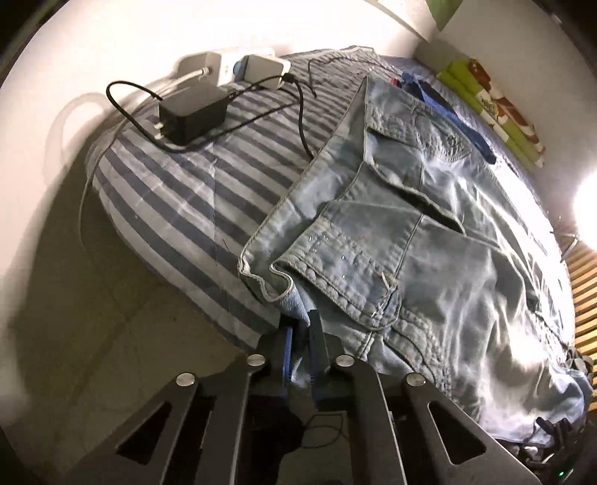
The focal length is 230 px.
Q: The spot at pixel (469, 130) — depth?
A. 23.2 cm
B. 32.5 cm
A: B
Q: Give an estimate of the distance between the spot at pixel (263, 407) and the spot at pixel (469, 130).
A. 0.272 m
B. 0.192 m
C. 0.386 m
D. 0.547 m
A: D
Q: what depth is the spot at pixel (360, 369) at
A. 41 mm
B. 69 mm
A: B
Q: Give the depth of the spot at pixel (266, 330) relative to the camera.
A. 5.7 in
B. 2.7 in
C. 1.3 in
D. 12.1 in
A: A
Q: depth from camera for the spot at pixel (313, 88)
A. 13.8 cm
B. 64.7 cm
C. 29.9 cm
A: C
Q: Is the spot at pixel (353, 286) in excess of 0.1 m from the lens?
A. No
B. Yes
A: B
